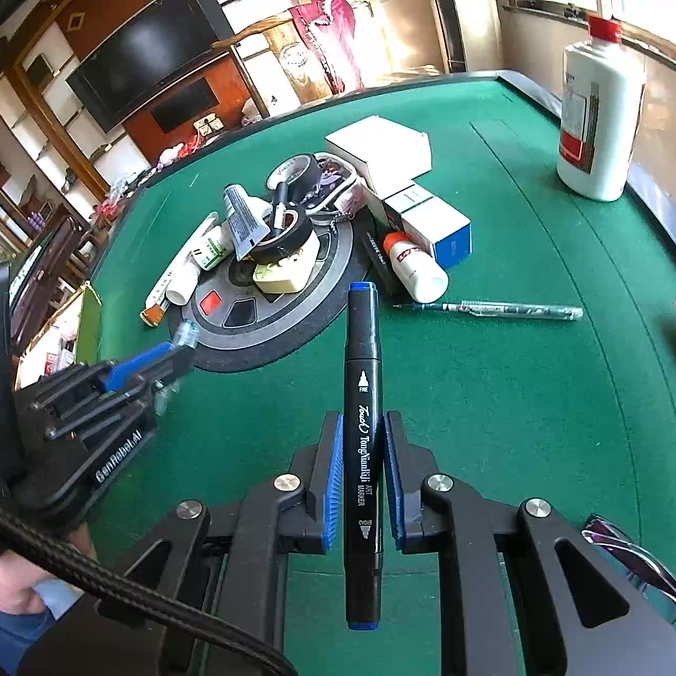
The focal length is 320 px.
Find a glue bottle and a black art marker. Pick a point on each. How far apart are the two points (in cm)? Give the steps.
Glue bottle: pixel (418, 265), depth ≈ 20.1 cm
Black art marker: pixel (361, 416), depth ≈ 11.2 cm
Difference across the image ≈ 8.5 cm
Depth difference = 20.1 - 11.2 = 8.9 cm
Distance = sqrt(difference across the image^2 + depth difference^2) = sqrt(8.5^2 + 8.9^2) = 12.3 cm
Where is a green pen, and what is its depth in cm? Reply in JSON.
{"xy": [496, 311], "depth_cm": 20.0}
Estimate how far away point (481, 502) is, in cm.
6.8
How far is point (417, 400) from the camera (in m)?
0.193
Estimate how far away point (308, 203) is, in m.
0.269
